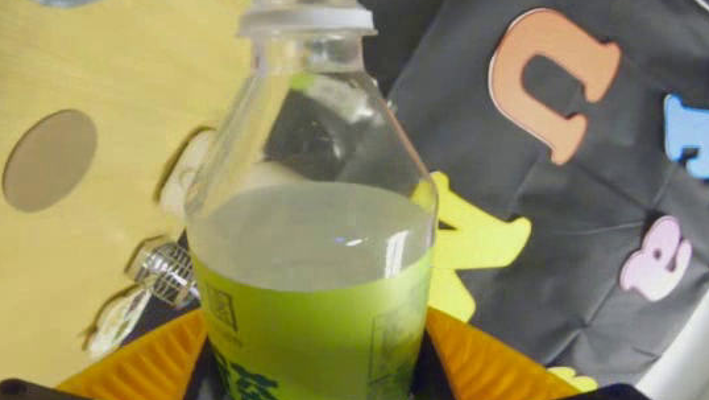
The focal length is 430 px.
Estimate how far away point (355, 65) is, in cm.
10.9
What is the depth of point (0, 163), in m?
0.282
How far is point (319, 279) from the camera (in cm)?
9.2
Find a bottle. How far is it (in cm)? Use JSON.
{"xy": [310, 205], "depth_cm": 9.7}
